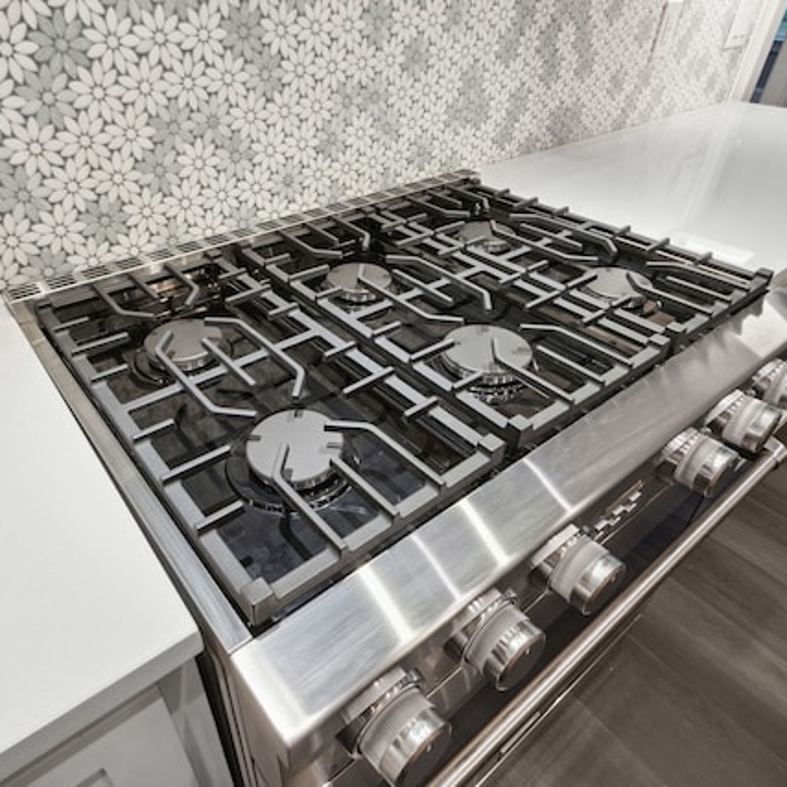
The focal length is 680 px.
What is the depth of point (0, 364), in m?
0.635
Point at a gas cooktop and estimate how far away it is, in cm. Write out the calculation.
Pixel: (373, 365)
Opposite edges: (118, 437), (760, 271)
Apparent size = sqrt((760 - 118)^2 + (437 - 271)^2) = 663 px
Physical size ≈ 63.5 cm
Depth = focal length * physical size / apparent size = 680 * 63.5 / 663 = 65.1 cm
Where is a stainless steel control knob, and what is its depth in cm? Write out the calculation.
Pixel: (500, 640)
Opposite edges: (480, 598), (518, 681)
Apparent size = sqrt((518 - 480)^2 + (681 - 598)^2) = 91 px
Physical size ≈ 6.5 cm
Depth = focal length * physical size / apparent size = 680 * 6.5 / 91 = 48.6 cm
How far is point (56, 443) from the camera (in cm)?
54.8
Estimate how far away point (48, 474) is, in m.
0.520
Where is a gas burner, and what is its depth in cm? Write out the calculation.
Pixel: (485, 352)
Opposite edges: (445, 351), (529, 356)
Apparent size = sqrt((529 - 445)^2 + (356 - 351)^2) = 84 px
Physical size ≈ 8.2 cm
Depth = focal length * physical size / apparent size = 680 * 8.2 / 84 = 66.4 cm
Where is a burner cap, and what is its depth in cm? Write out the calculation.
Pixel: (295, 448)
Opposite edges: (246, 446), (341, 448)
Apparent size = sqrt((341 - 246)^2 + (448 - 446)^2) = 95 px
Physical size ≈ 7.7 cm
Depth = focal length * physical size / apparent size = 680 * 7.7 / 95 = 55.1 cm
